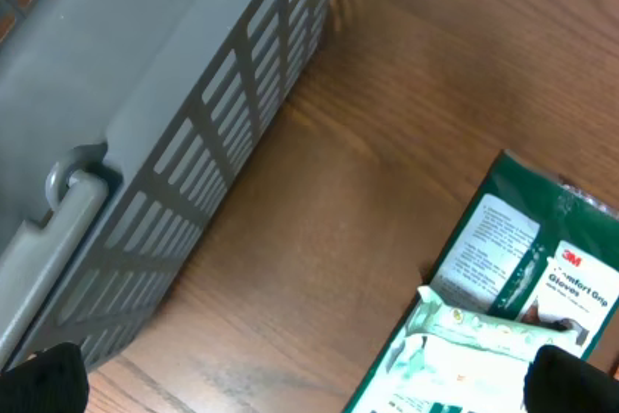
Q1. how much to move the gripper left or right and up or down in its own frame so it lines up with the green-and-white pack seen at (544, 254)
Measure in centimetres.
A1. right: 19.4 cm; down: 13.3 cm

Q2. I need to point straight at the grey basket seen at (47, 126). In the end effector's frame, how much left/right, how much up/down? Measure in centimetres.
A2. left: 21.5 cm; down: 4.7 cm

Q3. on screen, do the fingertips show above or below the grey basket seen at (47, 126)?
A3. below

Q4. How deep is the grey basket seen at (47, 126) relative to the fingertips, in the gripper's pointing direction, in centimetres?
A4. about 31.9 cm

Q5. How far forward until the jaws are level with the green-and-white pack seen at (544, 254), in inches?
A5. about 10.0 in

